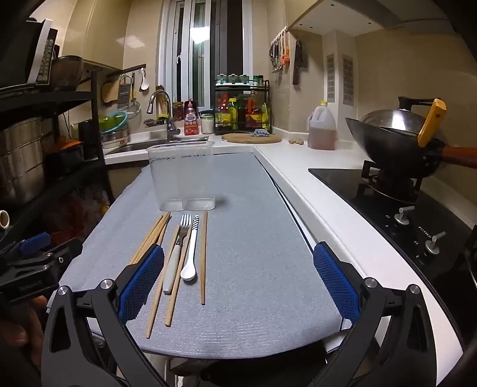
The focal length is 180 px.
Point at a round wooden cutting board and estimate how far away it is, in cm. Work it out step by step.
Location: (232, 137)
Edges: (221, 137), (281, 139)
Apparent size = √((281 − 221)² + (139 − 137)²) = 60 px
True size ≈ 33.2 cm
Depth = focal length × true size / apparent size = 180 × 33.2 / 60 = 99.6 cm
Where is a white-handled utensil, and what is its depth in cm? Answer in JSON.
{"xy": [187, 274], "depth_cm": 23.9}
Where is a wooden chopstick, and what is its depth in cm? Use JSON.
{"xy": [167, 321], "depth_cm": 17.4}
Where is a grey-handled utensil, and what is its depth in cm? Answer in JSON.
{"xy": [186, 219], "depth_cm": 38.8}
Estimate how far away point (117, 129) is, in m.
1.056
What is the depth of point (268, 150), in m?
0.760
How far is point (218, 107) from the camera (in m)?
1.187
